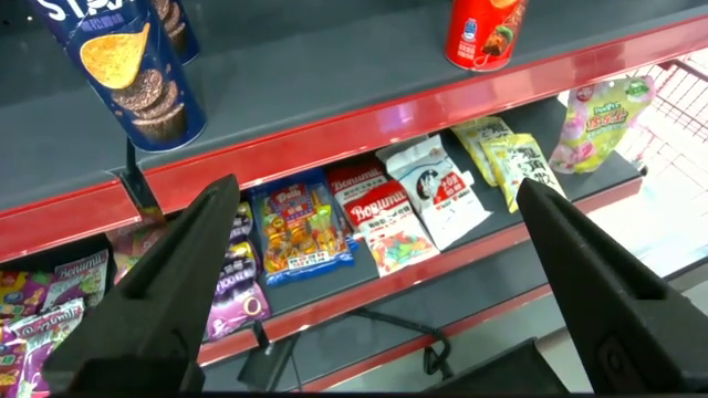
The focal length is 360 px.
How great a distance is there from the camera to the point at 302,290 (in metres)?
0.656

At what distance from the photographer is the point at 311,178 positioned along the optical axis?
0.755 m

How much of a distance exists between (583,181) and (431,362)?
2.036ft

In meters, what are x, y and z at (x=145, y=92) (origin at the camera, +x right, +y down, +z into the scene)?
(-0.148, -0.082, 0.262)

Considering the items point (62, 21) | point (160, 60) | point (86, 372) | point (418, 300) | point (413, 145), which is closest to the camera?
point (86, 372)

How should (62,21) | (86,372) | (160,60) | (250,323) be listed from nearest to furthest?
(86,372) → (62,21) → (160,60) → (250,323)

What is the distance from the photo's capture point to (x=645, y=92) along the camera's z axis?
69.1cm

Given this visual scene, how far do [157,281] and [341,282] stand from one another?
23.48 inches

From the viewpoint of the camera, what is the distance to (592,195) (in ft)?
2.531

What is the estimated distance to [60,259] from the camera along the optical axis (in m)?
0.697

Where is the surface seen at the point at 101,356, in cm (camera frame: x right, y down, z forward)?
(-4.4, 2.7, 6.4)

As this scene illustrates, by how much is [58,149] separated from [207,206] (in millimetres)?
305

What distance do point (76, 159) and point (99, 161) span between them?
0.072 ft

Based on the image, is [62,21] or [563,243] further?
[62,21]

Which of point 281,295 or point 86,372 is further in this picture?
point 281,295

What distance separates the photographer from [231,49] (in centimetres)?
39.9

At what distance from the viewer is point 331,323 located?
1.015m

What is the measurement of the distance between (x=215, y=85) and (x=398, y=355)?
0.901 metres

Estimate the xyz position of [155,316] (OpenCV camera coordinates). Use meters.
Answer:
(-0.039, 0.022, 0.073)

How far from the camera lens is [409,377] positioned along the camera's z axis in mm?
1026

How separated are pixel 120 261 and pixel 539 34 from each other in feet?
2.507

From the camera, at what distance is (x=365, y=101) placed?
332mm
